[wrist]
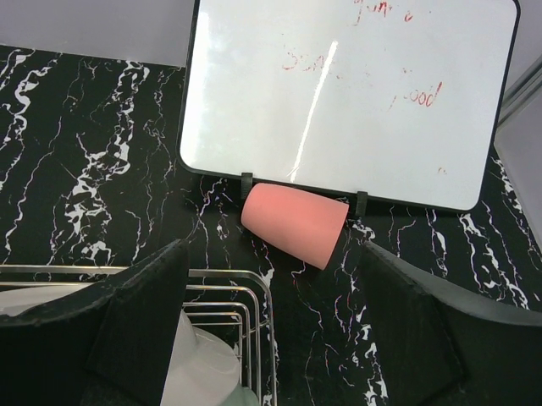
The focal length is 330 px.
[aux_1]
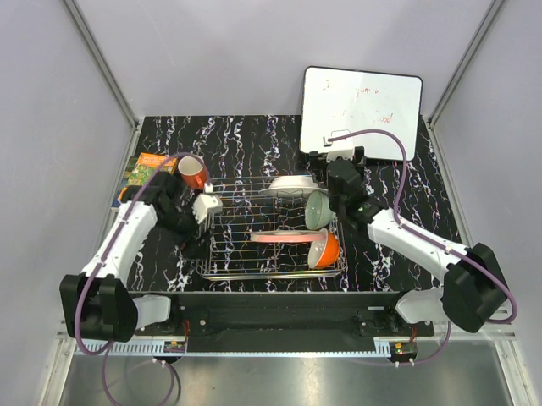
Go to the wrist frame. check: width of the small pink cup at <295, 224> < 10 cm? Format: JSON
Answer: {"value": true}
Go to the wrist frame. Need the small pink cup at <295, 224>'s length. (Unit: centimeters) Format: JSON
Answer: {"value_cm": 10.5}
